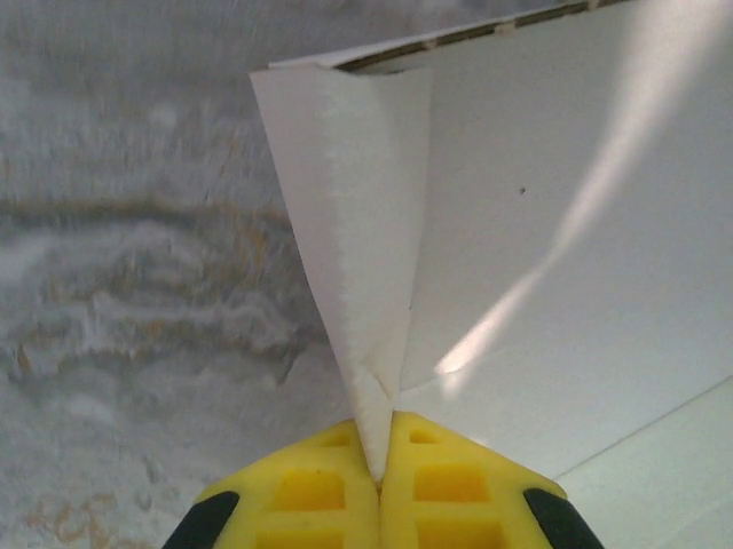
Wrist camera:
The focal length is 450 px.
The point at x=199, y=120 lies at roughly 18.3 centimeters from the camera.
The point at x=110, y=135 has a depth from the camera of 17.6 centimeters.
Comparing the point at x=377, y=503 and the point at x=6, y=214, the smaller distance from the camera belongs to the point at x=377, y=503.
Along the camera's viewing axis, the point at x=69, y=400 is 16.0 centimeters out.
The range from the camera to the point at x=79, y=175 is 17.2 centimeters.
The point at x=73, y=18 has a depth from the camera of 18.0 centimeters.
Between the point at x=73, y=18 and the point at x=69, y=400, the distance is 15.1 centimeters.
